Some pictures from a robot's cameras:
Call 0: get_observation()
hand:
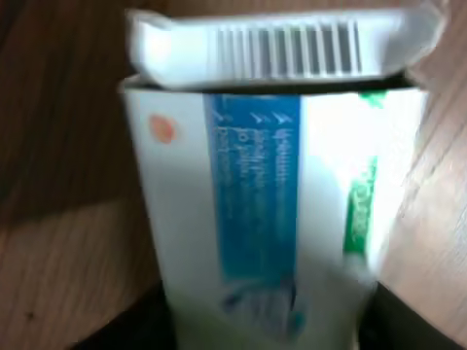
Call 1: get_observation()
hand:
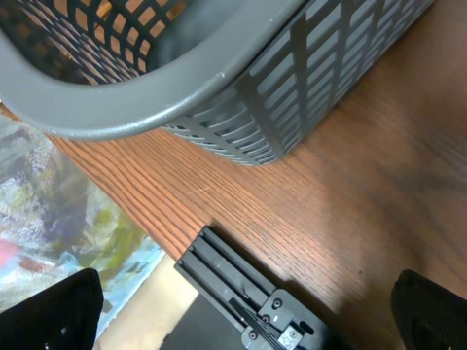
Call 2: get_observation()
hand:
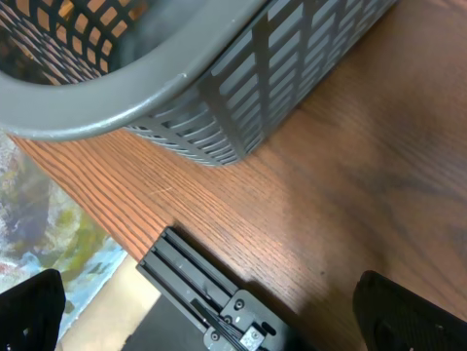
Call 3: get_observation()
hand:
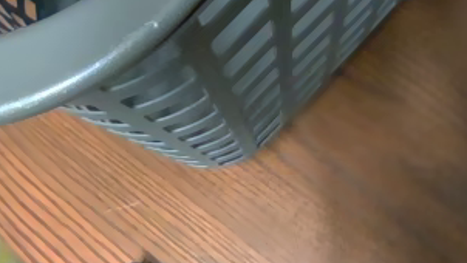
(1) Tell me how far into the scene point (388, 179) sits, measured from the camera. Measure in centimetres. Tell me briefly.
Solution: Relative to the camera, point (388, 179) sits at a depth of 35.2 centimetres.
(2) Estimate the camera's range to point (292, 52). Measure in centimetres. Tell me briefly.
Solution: Point (292, 52) lies at roughly 23.5 centimetres from the camera.
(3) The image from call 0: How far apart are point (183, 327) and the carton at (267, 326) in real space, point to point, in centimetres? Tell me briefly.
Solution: The direct distance between point (183, 327) and the carton at (267, 326) works out to 2.0 centimetres.
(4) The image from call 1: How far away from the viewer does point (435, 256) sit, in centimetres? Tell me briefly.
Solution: Seen from the camera, point (435, 256) lies at a depth of 30.5 centimetres.
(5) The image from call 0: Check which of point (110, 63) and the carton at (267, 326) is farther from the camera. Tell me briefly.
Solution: Of point (110, 63) and the carton at (267, 326), the one farther from the camera is point (110, 63).
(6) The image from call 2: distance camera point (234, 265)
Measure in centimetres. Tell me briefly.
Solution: Point (234, 265) appears at a camera distance of 35.1 centimetres.
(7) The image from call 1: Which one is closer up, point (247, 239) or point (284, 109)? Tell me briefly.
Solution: Measured from the camera, the closer of point (247, 239) and point (284, 109) is point (284, 109).
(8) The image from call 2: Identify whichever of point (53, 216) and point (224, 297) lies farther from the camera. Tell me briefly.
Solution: Between point (53, 216) and point (224, 297), the one lying at greater depth is point (53, 216).
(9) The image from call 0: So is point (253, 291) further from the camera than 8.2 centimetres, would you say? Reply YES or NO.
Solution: NO.
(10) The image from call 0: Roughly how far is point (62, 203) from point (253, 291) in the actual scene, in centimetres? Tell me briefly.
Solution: The direct distance between point (62, 203) and point (253, 291) works out to 9.8 centimetres.
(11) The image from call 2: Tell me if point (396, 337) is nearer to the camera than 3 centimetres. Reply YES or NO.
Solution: NO.
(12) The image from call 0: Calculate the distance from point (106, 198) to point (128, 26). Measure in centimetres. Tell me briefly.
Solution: The real-world distance between point (106, 198) and point (128, 26) is approximately 6.5 centimetres.
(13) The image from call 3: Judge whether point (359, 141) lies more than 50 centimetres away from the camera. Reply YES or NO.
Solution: NO.
